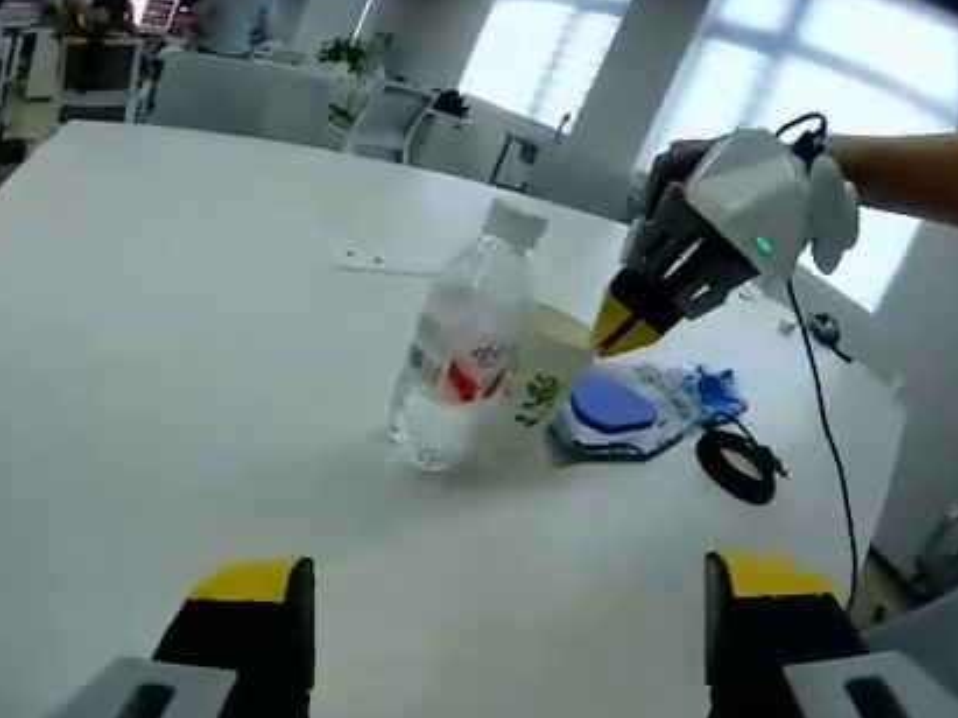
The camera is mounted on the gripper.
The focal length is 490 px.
Hey, can you tell me if the bottle is narrower than 3 cm?
no
How do I get the bottle at (479, 301) to the location of the paper cup at (555, 350)? Answer in camera directions: left/right, up/down, forward/back. (in cm)
right by 4.6 / down by 2.7 / forward by 5.4
